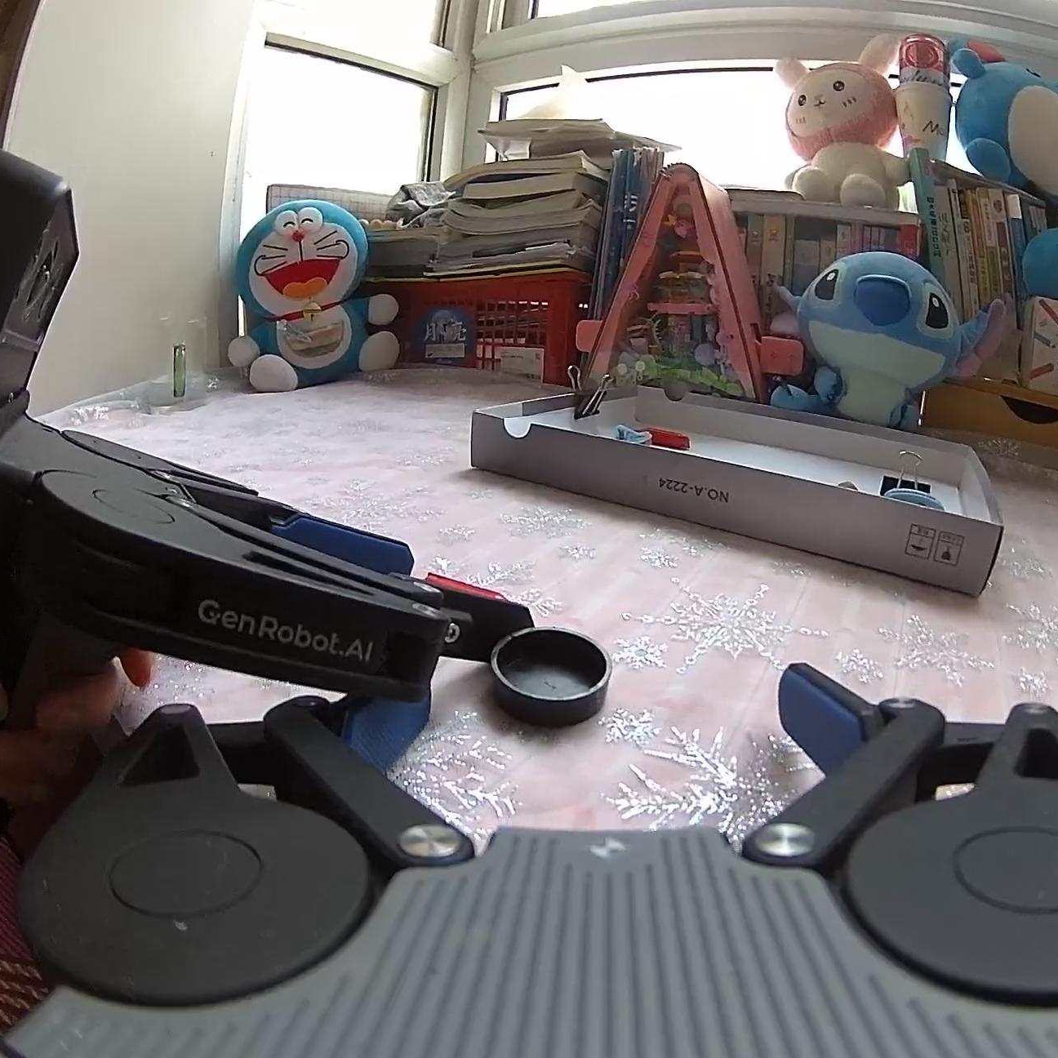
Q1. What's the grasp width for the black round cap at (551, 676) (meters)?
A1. Maybe 0.033 meters.

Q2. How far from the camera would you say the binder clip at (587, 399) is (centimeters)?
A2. It's roughly 47.1 centimeters from the lens.

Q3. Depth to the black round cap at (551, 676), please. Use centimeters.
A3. Close to 17.2 centimeters.

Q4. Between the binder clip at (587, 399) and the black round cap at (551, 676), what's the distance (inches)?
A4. 13.0 inches

